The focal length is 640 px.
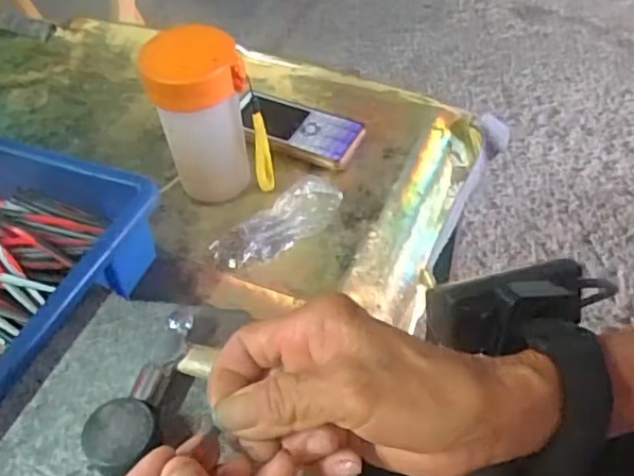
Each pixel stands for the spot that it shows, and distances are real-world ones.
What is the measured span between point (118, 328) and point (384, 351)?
21.2 centimetres

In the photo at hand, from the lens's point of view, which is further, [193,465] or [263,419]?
[263,419]

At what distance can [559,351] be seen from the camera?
27.1cm

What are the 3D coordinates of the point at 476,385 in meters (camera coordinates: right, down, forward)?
(0.058, 0.054, 0.236)

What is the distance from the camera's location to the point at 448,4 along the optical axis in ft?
5.811

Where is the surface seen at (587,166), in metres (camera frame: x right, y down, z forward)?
(0.545, -0.144, 1.307)

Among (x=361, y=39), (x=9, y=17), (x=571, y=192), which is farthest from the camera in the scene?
(x=361, y=39)

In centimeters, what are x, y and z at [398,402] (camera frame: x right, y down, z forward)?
(2.9, 5.9, 23.0)

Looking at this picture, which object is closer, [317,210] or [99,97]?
[317,210]

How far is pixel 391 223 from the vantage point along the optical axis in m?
0.515

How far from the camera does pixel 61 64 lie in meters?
0.680

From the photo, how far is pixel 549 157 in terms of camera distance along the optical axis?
133.5 cm

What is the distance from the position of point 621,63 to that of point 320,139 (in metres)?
1.244

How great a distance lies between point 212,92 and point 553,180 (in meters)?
0.999

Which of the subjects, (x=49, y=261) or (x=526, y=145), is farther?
(x=526, y=145)

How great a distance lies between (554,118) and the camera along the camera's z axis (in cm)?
142.8

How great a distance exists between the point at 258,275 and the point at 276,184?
0.100 metres

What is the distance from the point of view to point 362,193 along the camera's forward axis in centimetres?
53.6

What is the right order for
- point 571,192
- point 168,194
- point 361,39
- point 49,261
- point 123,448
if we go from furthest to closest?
point 361,39 > point 571,192 > point 168,194 > point 49,261 > point 123,448

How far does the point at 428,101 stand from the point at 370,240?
178mm

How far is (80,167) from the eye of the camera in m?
0.467

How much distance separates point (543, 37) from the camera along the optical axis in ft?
5.359

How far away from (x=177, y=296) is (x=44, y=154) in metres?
0.147
